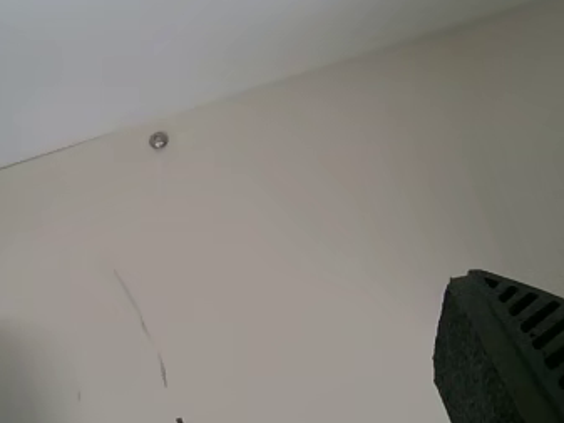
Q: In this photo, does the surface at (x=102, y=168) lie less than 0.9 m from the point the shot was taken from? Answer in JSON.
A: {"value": true}
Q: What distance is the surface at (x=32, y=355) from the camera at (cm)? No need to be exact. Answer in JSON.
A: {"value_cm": 44}
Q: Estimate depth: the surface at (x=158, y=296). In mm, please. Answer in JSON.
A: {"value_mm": 452}
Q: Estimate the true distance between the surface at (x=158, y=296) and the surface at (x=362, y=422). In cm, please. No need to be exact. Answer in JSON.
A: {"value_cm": 16}
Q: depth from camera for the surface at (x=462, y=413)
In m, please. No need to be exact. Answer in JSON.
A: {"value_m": 0.10}
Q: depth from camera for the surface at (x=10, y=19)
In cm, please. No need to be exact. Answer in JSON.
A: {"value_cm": 37}
